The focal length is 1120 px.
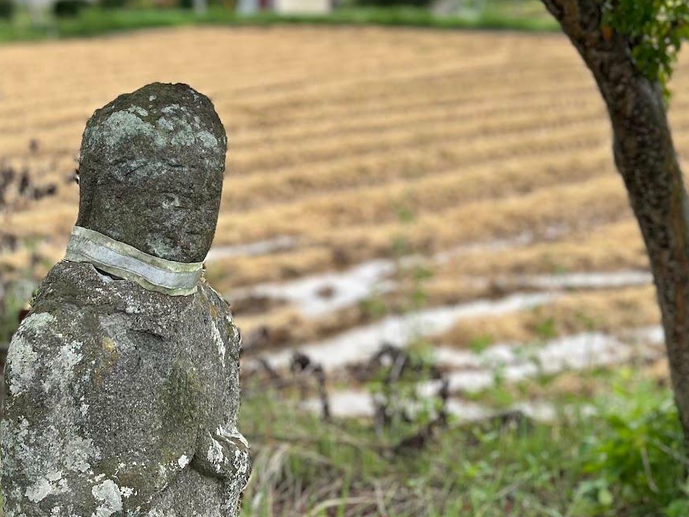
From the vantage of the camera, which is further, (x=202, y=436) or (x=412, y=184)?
(x=412, y=184)

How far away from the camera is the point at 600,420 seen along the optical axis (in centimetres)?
508

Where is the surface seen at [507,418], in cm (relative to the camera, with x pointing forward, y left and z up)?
(511, -70, -70)

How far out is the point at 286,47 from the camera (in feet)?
86.4

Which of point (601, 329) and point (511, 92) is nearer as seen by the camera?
point (601, 329)

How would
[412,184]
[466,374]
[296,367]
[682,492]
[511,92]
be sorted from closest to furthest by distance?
[682,492]
[296,367]
[466,374]
[412,184]
[511,92]

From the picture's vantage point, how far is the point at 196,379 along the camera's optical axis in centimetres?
223

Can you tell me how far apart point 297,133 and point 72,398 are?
1240cm

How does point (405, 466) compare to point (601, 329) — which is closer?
point (405, 466)

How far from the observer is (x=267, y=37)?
1141 inches

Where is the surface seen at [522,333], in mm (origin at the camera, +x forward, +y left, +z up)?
(7559, -1139, -478)

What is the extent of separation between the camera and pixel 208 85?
62.4 feet

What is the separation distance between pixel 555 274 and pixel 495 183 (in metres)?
3.05

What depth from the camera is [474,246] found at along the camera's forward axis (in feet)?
32.3

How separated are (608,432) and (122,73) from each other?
1706 centimetres

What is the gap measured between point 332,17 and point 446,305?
2564cm

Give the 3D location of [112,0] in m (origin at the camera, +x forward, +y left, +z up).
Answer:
(40.43, 8.56, 9.55)

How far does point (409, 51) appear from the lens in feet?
83.6

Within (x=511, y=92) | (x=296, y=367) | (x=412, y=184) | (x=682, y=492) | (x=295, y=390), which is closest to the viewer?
(x=682, y=492)

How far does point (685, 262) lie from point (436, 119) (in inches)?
478

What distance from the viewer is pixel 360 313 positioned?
776cm

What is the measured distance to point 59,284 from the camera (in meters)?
2.16

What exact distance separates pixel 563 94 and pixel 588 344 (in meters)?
11.5
